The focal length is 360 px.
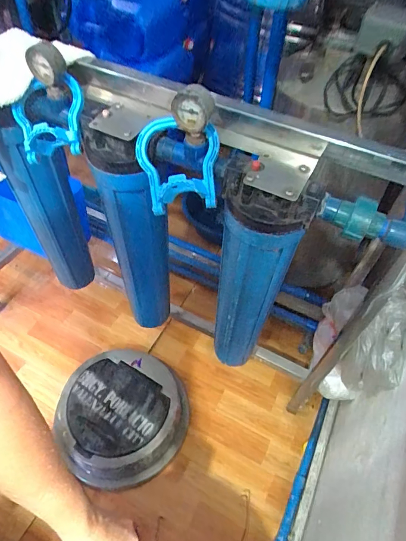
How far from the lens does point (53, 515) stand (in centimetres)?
36.6

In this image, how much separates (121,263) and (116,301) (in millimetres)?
610

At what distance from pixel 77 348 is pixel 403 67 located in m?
1.212

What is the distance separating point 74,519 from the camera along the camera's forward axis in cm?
38.0

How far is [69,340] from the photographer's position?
1266 mm

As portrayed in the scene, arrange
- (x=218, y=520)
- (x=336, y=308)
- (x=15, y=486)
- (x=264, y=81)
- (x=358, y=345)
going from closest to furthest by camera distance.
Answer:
(x=15, y=486), (x=358, y=345), (x=336, y=308), (x=218, y=520), (x=264, y=81)

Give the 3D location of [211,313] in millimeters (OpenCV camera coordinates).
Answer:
(32, 169, 1402)

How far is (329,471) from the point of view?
924mm

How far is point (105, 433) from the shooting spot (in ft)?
3.111

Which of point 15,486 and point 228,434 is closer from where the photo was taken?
point 15,486

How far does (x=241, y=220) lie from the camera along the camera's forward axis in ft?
1.605

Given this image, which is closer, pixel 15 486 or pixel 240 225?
pixel 15 486

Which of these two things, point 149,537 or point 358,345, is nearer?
point 358,345

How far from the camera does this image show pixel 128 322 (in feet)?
4.390

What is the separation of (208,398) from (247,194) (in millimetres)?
845

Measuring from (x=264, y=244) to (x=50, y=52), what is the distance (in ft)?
1.334

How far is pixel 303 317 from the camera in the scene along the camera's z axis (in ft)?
3.777

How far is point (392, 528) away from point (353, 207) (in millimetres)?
468

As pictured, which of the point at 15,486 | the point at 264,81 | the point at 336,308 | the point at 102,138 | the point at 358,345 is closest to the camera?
the point at 15,486

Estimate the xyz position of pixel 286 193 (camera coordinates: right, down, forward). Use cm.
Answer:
(10.8, -9.9, 45.9)

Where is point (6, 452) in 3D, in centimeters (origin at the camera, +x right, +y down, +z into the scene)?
(-17.6, 16.4, 32.1)

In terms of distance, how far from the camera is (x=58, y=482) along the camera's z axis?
36.5 cm

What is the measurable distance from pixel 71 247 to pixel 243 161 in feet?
1.912
